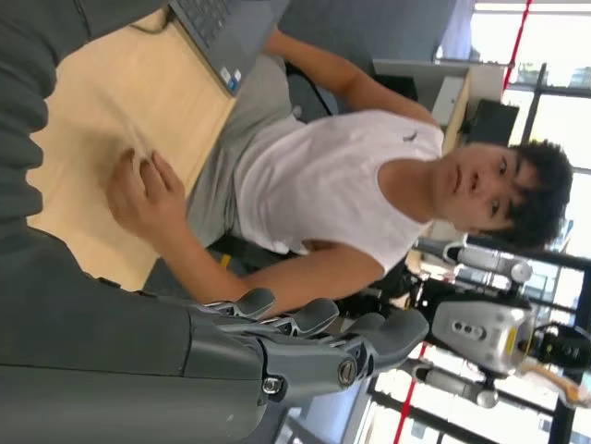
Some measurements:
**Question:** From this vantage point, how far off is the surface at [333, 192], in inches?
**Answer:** 34 inches

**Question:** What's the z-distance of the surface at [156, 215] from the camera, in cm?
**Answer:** 57 centimeters

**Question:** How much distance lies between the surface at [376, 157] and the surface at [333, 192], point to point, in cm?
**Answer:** 12 centimeters

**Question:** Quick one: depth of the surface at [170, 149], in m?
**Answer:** 0.67 meters

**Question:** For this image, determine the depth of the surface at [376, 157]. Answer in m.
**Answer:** 0.85 meters

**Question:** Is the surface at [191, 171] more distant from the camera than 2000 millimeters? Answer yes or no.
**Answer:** no

